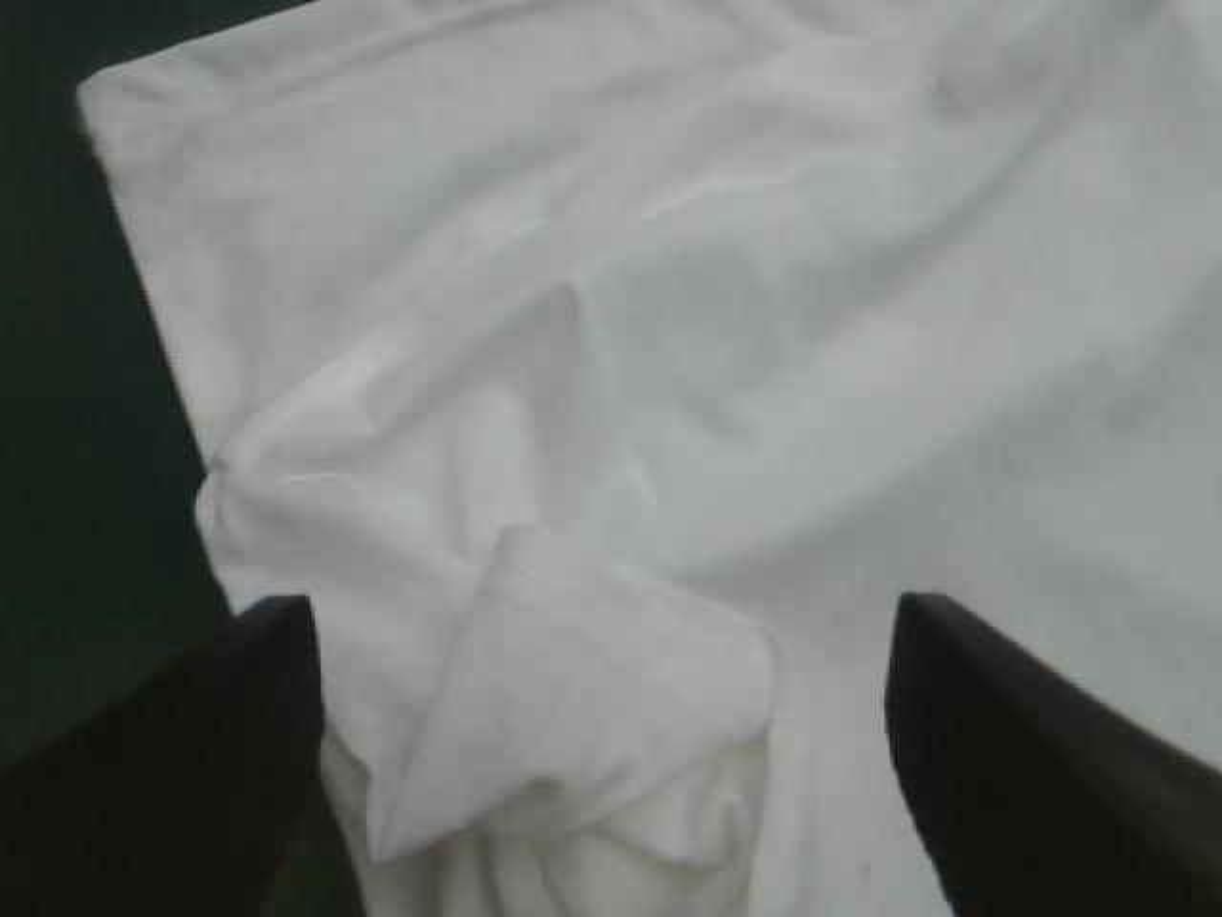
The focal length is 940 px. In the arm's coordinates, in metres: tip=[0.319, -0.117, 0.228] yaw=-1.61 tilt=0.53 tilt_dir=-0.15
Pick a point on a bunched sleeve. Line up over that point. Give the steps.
Bunched sleeve: pixel (575, 705)
Going straight down, the gripper lands at: (581, 614)
Error right in the image ≈ -0.002 m
Error up in the image ≈ -0.020 m
Image right, in the arm's axes = (cos(yaw), sin(yaw)) = (cos(-1.61), sin(-1.61)) = (-0.039, -0.999)
Image up, in the arm's axes = (-sin(yaw), cos(yaw)) = (0.999, -0.039)
Move = error right × image right + error up × image up = -0.002 × (-0.039, -0.999) + (-0.020) × (0.999, -0.039) = (-0.020, 0.003) m
Goal = tip + move = (0.319, -0.117) + (-0.020, 0.003) = (0.299, -0.114) m
Length of the move = √((-0.020)² + 0.003²) = 0.02022 m
Lined up already (within 0.02 m)? 0.02022 ≥ 0.02, so no
